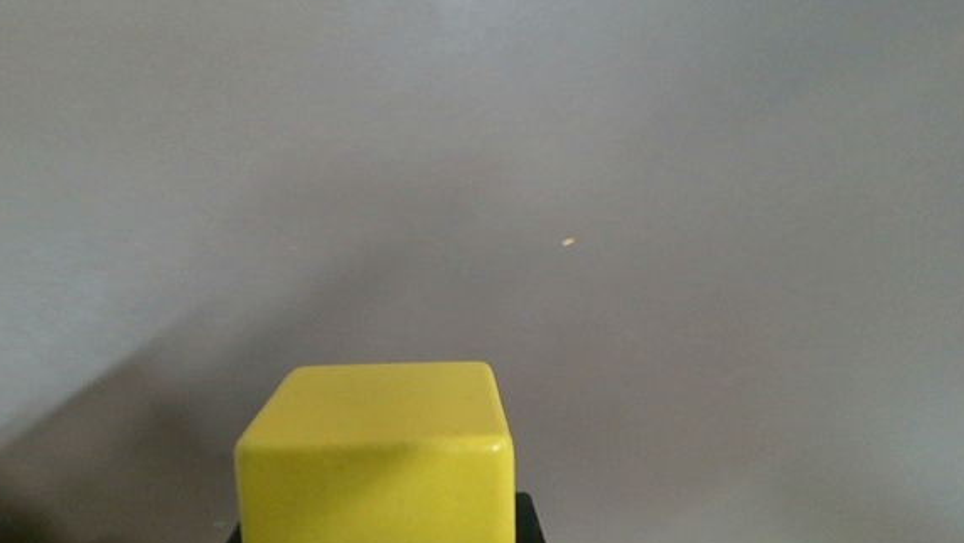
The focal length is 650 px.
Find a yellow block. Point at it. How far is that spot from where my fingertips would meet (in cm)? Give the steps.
Where the fingertips would meet: pixel (392, 523), depth ~ 16.4 cm
Yellow block: pixel (376, 467), depth ~ 11.4 cm
Forward = object depth - fingertip depth = 11.4 - 16.4 = -5.0 cm
Right of the fingertips ~ 0.0 cm
Down from the fingertips ~ -2.8 cm
Straight-line distance = sqrt(forward**2 + right**2 + down**2) = sqrt((-5.0)**2 + 0.0**2 + (-2.8)**2) = 5.7 cm
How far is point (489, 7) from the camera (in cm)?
36.9
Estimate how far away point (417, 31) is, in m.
0.371
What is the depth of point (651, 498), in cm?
46.8
